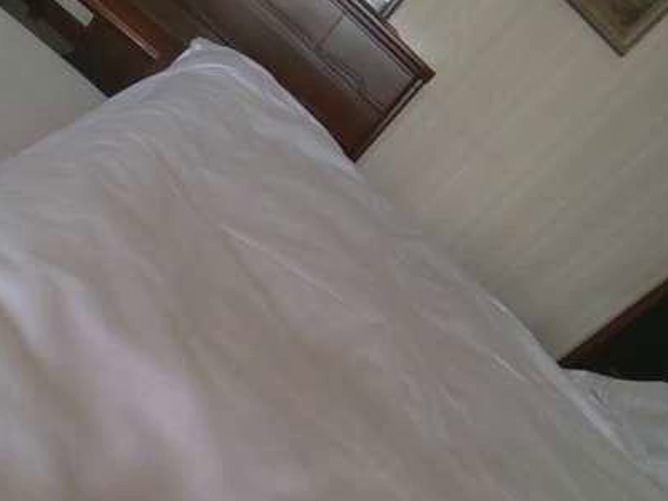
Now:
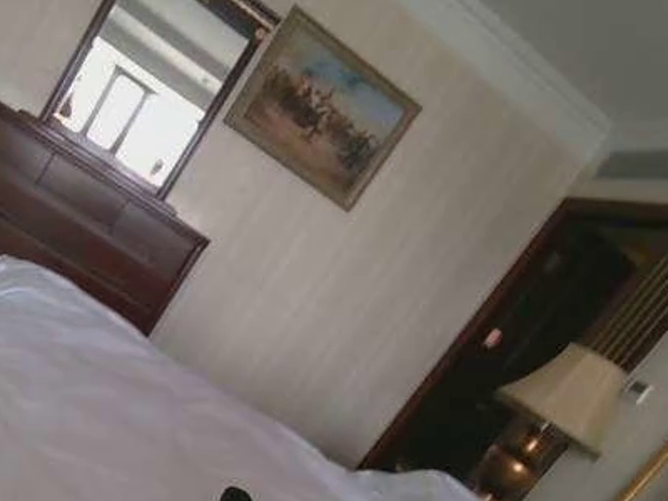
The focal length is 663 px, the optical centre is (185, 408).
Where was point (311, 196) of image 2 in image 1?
[577, 28]
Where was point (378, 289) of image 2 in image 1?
[631, 163]
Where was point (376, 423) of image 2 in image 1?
[580, 327]
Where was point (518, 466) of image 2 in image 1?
out of view
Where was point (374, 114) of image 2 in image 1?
out of view
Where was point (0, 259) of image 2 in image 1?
[196, 41]
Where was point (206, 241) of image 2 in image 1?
[430, 73]
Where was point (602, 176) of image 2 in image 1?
out of view
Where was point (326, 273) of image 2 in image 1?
[569, 134]
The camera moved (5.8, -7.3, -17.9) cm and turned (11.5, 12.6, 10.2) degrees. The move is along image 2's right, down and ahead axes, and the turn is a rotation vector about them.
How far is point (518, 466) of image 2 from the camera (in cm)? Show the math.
In image 1: out of view, so can't triangulate
Depth by eye: about 249.6 cm
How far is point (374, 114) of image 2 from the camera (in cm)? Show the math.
In image 1: out of view, so can't triangulate
Depth by eye: about 326.0 cm
